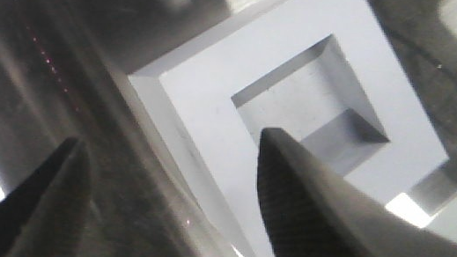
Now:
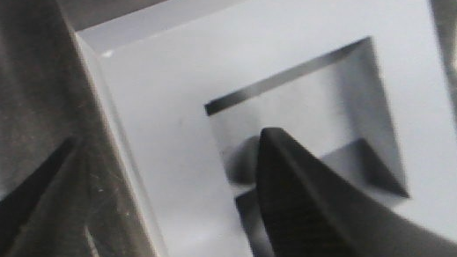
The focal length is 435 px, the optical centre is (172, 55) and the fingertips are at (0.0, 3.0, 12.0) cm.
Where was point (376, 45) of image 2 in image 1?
[337, 39]
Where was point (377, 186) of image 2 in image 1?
[367, 140]
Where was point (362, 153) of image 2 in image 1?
[352, 118]
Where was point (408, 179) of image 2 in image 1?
[386, 130]
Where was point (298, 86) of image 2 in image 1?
[294, 78]
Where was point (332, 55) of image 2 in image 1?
[312, 52]
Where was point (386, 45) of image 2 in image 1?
[344, 37]
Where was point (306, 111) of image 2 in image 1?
[304, 95]
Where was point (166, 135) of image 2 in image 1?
[209, 121]
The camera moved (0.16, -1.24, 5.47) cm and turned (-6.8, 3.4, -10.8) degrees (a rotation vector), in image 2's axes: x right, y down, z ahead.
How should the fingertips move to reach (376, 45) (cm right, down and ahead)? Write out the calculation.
Same point in image 1: (337, 39)
Lens distortion: small
Without the rotation = (337, 39) rotated by (6.8, -3.4, 10.8) degrees = (314, 17)
Shift in x = 314 - 376 = -62 px
Pixels from centre = 314 - 172 = 142 px
Depth = (focal length × move right - pixels from centre × move ahead) / shift = (435 × 0.16 - 142 × 5.47) / (-62) = (69.6 - 776.74) / (-62) = -707.14 / (-62) = 11.4 cm
Right of the camera = (x - centre x) × depth / focal length = (376 - 172) × 11.4 / 435 = 5.3 cm
Down from the camera = (y - centre y) × depth / focal length = (45 - 55) × 11.4 / 435 = -0.3 cm
From the fingertips = (right, down, depth) - fingertips = (5.3, -0.3, 11.4) - (0.0, 3.0, 12.0) = (5.3, -3.3, -0.6) cm
If I closed now, would that point be between the fingertips? no
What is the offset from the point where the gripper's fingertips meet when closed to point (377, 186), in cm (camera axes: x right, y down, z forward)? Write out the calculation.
Same point in image 1: (367, 140)
Lens distortion: small
Without the rotation = (367, 140) rotated by (6.8, -3.4, 10.8) degrees = (320, 117)
Shift in y = 117 - 186 = -69 px
Pixels from centre = 117 - 55 = 62 px
Depth = (focal length × move down - pixels from centre × move ahead) / shift = (435 × (-1.24) - 62 × 5.47) / (-69) = (-539.4 - 339.14) / (-69) = -878.54 / (-69) = 12.7 cm
Right of the camera = (x - centre x) × depth / focal length = (377 - 172) × 12.7 / 435 = 6.0 cm
Down from the camera = (y - centre y) × depth / focal length = (186 - 55) × 12.7 / 435 = 3.8 cm
From the fingertips = (right, down, depth) - fingertips = (6.0, 3.8, 12.7) - (0.0, 3.0, 12.0) = (6.0, 0.8, 0.7) cm
If I closed now, would that point be between the fingertips? no
